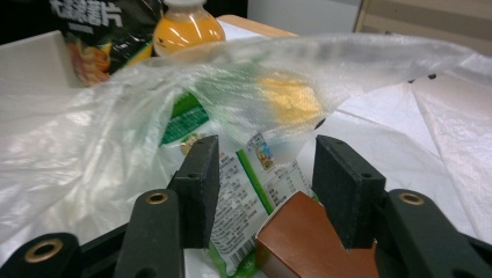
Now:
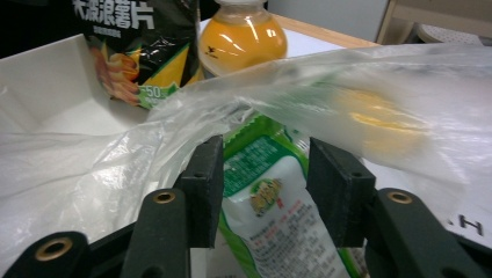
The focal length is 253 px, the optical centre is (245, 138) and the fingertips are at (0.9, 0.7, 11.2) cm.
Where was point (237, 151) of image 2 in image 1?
[176, 115]
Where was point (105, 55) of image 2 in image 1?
[79, 48]
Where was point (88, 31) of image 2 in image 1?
[65, 28]
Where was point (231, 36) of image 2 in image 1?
[177, 30]
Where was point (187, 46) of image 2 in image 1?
[151, 42]
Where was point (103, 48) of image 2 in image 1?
[78, 42]
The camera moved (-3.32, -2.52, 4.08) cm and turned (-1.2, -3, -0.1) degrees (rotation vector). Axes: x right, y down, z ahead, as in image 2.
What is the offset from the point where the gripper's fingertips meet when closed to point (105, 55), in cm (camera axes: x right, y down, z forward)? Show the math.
Same point in image 1: (79, 48)
Lens distortion: small
Without the rotation = (79, 48) rotated by (1.2, 3, 0.1) degrees = (96, 45)
Parallax in y = 45 - 55 = -10 px
Pixels from centre = 45 - 138 = -93 px
Depth = (focal length * move down - pixels from centre * move ahead) / parallax = (253 * (-2.52) - (-93) * 4.08) / (-10) = (-637.56 - (-379.44)) / (-10) = -258.12 / (-10) = 25.8 cm
Right of the camera ~ -14.4 cm
Down from the camera ~ -8.7 cm
From the fingertips = (right, down, depth) - fingertips = (-14.4, -8.7, 25.8) - (0.9, 0.7, 11.2) = (-15.3, -9.4, 14.6) cm
Between the fingers? no
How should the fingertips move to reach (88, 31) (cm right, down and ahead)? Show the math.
Same point in image 1: (65, 28)
Lens distortion: small
Without the rotation = (65, 28) rotated by (1.2, 3, 0.1) degrees = (83, 25)
Parallax in y = 25 - 31 = -6 px, too small to triangulate
Depth ~ 25.9 cm
Right of the camera ~ -16.2 cm
Down from the camera ~ -11.1 cm
From the fingertips = (right, down, depth) - fingertips = (-16.2, -11.1, 25.9) - (0.9, 0.7, 11.2) = (-17.1, -11.8, 14.7) cm
Between the fingers? no
